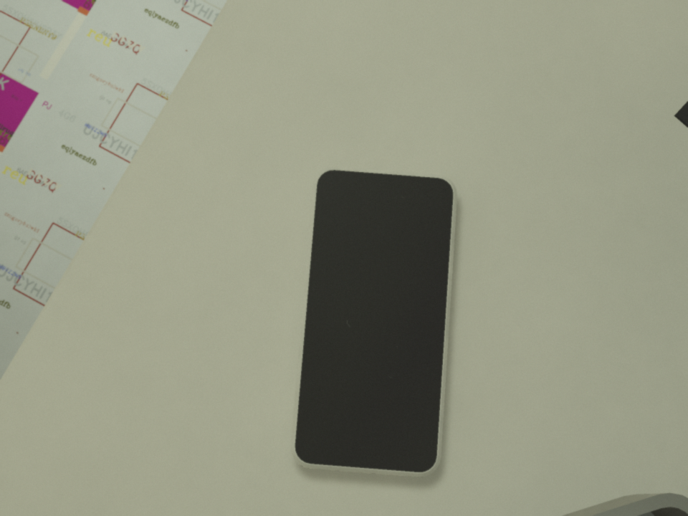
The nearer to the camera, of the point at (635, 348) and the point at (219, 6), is the point at (635, 348).
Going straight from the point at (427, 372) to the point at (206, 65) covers 7 inches.
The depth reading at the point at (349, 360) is 23 inches.
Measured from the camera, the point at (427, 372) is 23 inches away.
